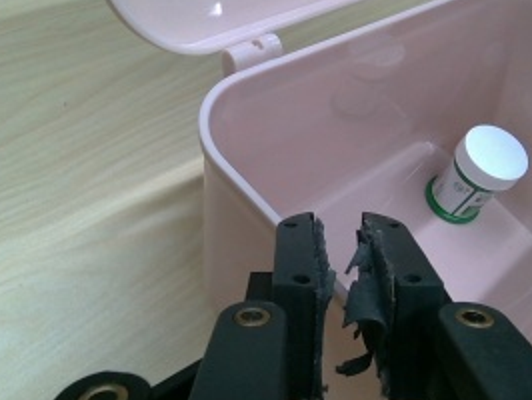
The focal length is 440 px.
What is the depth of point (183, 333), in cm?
21.9
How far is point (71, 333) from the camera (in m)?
0.207
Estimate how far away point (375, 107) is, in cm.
22.5
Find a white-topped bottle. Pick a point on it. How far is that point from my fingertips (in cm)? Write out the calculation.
Where the fingertips would meet: at (338, 258), depth ≈ 11.4 cm
White-topped bottle: at (489, 167), depth ≈ 24.5 cm
Forward = object depth - fingertip depth = 24.5 - 11.4 = 13.1 cm
Right of the fingertips ≈ 9.6 cm
Down from the fingertips ≈ -4.3 cm
Distance = sqrt(forward^2 + right^2 + down^2) = sqrt(13.1^2 + 9.6^2 + (-4.3)^2) = 16.8 cm
